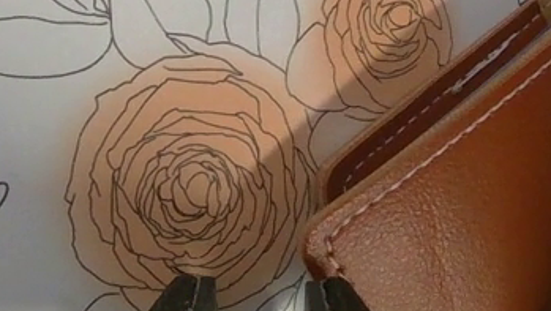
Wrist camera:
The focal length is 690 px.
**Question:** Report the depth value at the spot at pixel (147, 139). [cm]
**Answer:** 9.6 cm.

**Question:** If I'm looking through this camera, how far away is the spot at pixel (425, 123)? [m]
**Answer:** 0.113 m.

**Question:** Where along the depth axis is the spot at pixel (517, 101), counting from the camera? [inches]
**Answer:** 4.2 in.

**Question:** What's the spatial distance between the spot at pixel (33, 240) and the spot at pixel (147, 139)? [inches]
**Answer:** 0.8 in.

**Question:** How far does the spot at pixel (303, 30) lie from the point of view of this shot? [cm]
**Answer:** 10.6 cm.

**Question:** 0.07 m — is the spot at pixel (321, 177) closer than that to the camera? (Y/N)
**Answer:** N.

